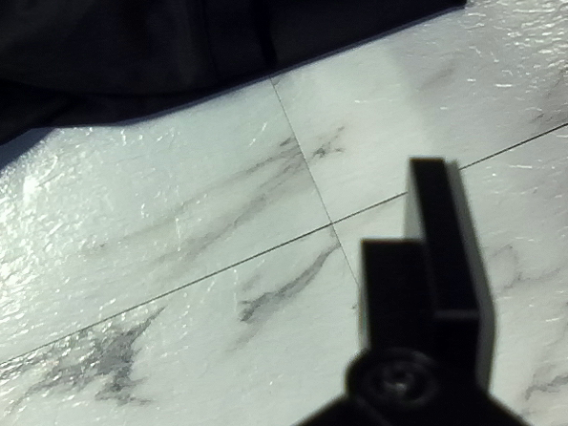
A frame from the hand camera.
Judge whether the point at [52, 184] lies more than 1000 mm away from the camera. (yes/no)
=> no
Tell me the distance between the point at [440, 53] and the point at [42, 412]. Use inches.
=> 12.2 in
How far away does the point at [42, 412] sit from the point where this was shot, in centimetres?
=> 58.8 cm
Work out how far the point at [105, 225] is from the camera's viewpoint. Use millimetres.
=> 594 mm
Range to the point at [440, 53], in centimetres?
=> 58.1 cm
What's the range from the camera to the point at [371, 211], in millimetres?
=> 577 mm
